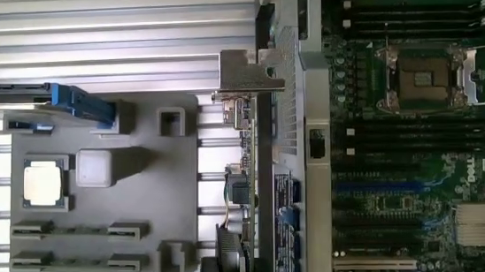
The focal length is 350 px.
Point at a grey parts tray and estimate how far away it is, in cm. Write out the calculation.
Position in the image: (134, 225)
Opposite edges: (11, 186), (196, 186)
Size in pixels = 196 − 11 = 185 px
True size ≈ 21.6 cm
Depth = focal length × true size / size in pixels = 350 × 21.6 / 185 = 40.9 cm
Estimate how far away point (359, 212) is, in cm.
37.6
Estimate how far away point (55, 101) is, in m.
0.240
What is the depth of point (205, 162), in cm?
40.1
